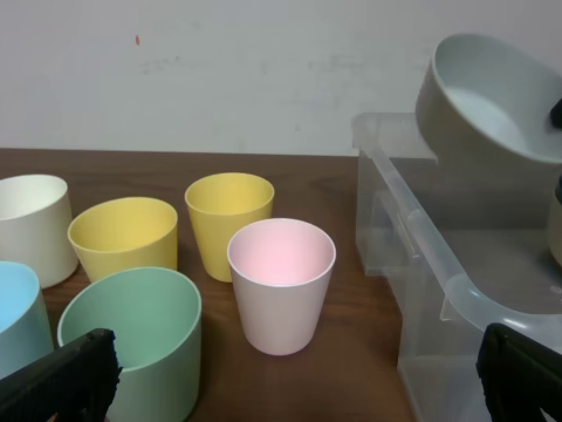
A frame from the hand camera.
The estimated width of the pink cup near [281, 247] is 6 cm.
